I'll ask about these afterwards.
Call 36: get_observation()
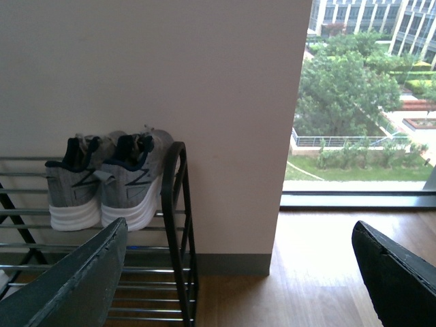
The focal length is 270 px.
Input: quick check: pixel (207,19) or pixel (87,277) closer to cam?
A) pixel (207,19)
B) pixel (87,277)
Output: B)
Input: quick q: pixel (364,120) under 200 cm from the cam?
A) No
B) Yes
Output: B)
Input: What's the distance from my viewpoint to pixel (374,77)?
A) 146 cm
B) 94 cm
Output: B)
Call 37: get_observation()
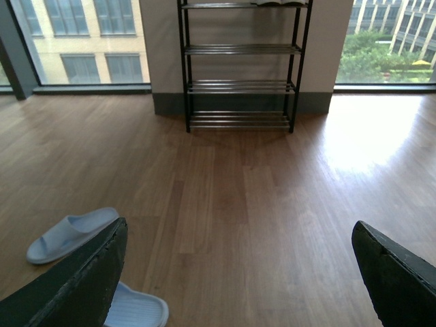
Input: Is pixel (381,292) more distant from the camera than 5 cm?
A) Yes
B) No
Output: A)
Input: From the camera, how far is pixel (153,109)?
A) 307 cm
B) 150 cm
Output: B)
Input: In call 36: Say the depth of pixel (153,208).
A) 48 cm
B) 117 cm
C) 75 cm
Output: A)
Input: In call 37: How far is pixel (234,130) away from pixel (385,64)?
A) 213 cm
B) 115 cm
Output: B)
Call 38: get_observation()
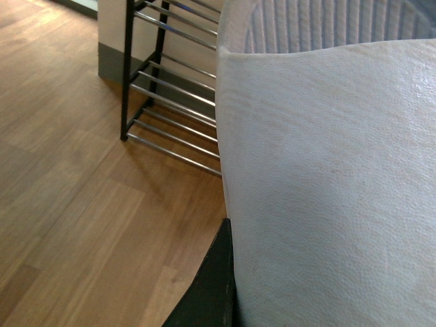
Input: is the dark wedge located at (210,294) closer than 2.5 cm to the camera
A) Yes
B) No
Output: B)
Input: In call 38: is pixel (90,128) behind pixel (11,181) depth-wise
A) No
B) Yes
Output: B)
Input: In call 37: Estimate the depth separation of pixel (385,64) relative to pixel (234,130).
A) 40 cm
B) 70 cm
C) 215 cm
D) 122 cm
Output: A)
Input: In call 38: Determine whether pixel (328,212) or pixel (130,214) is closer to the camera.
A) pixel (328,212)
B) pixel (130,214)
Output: A)
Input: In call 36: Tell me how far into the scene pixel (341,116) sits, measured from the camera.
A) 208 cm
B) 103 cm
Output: B)
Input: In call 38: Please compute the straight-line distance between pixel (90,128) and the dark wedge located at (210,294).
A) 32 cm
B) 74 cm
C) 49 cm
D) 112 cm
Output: B)
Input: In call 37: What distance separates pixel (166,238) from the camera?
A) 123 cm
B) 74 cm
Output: B)
